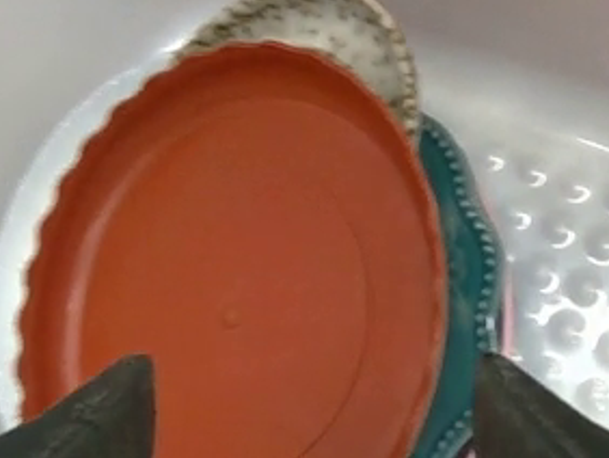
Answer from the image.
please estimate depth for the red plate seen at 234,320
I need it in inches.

about 11.0 in

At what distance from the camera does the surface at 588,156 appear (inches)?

about 12.7 in

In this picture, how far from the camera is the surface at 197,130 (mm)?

about 301 mm

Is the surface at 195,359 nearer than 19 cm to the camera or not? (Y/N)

N

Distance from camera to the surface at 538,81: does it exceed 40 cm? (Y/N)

N

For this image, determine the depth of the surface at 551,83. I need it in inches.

about 12.5 in

